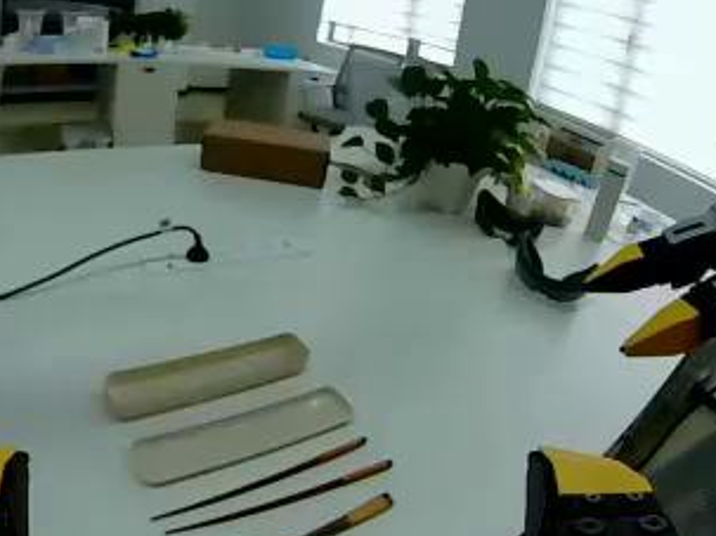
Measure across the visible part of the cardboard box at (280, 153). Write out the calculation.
Actual size ~ 28.9 cm
Endpoints: (204, 142), (326, 161)
Size in pixels = sqrt((326 - 204)**2 + (161 - 142)**2) = 123 px
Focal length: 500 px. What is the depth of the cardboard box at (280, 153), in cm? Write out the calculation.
Distance from the camera = focal length * actual size / size in pixels = 500 * 28.9 / 123 = 117.5 cm
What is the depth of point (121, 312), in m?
0.637
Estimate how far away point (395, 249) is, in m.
0.916
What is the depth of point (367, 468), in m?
0.460
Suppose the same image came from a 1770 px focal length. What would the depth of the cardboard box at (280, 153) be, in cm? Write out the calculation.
Distance from the camera = focal length * actual size / size in pixels = 1770 * 28.9 / 123 = 415.9 cm
